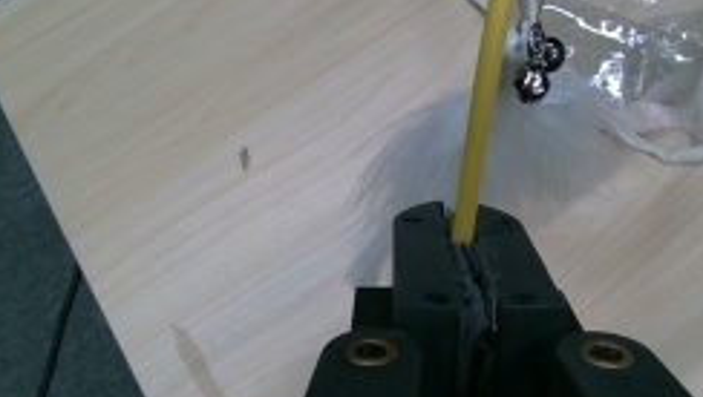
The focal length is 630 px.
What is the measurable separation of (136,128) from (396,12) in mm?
176

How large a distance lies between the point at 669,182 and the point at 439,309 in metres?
0.290

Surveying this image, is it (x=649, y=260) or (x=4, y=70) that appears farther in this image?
(x=4, y=70)

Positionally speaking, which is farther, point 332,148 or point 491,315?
point 332,148

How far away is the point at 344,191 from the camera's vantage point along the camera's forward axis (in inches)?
14.02

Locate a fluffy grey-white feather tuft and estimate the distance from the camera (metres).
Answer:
(537, 151), 0.344 metres

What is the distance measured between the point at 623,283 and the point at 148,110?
297mm

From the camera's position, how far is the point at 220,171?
0.375 metres

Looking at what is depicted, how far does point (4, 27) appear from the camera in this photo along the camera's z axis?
1.481 ft

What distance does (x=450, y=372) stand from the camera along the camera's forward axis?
0.085 meters

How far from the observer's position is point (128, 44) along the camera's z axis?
42.5cm

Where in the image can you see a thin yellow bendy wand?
[494,64]

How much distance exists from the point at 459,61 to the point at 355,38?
0.221 ft

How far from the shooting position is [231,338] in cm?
33.4

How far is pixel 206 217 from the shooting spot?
365 millimetres

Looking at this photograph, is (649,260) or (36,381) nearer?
(649,260)

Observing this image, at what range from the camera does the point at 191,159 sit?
0.381 meters

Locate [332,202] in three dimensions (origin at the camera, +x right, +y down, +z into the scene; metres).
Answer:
(-0.010, 0.003, 0.354)

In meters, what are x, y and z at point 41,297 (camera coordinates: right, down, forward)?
(-0.509, 0.165, 1.062)
